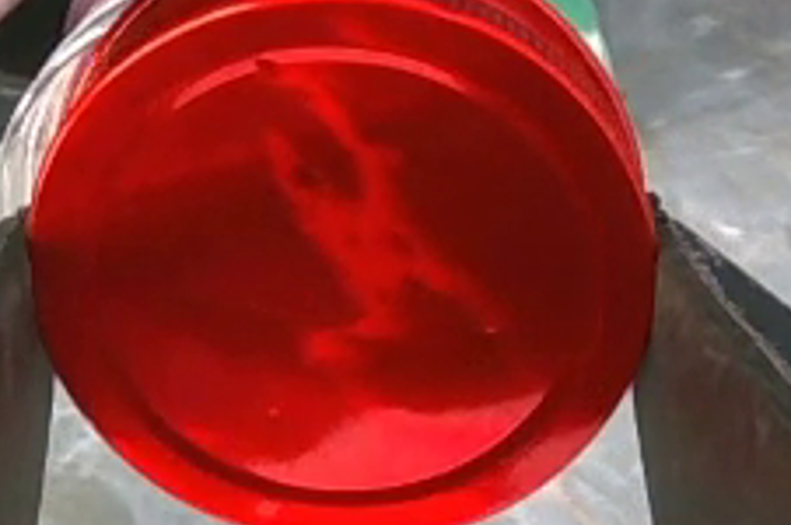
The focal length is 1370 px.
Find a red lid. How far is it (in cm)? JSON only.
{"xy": [341, 232], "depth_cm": 13.4}
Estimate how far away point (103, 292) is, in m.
0.136
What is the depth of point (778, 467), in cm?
9.9
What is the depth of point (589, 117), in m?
0.132
